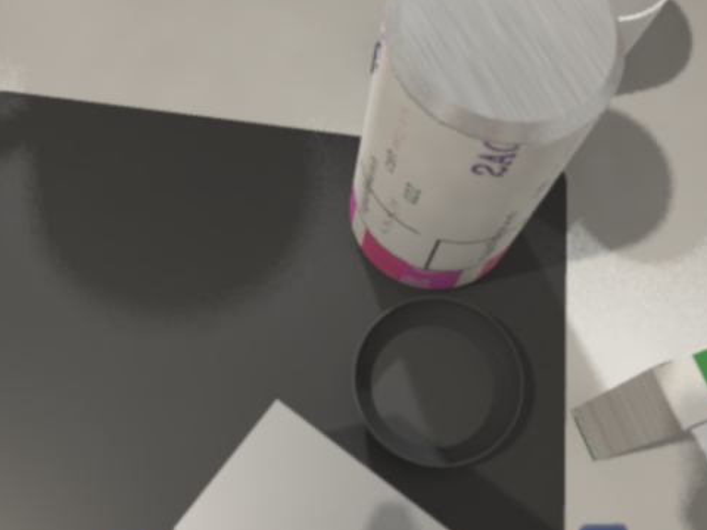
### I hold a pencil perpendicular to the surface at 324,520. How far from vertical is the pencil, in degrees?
0

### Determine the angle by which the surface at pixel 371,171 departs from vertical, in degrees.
0

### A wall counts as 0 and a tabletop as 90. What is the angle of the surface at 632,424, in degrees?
0

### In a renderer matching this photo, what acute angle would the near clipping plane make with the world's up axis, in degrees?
69

